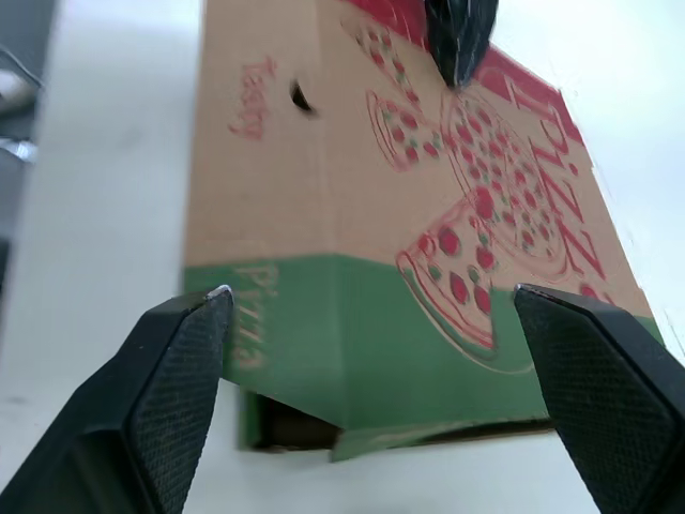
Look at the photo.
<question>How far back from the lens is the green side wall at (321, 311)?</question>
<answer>I'd estimate 11.1cm.</answer>
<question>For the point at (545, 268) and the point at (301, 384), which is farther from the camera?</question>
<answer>The point at (545, 268) is more distant.</answer>
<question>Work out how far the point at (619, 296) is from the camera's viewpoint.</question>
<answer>The depth is 21.9cm.</answer>
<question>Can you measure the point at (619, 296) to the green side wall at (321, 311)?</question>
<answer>Roughly 18.5cm in a straight line.</answer>
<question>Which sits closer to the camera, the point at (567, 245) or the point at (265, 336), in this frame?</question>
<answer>Closer: the point at (265, 336)</answer>
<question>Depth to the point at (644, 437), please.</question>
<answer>6.0cm from the camera.</answer>
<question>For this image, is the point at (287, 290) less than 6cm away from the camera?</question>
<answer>No</answer>
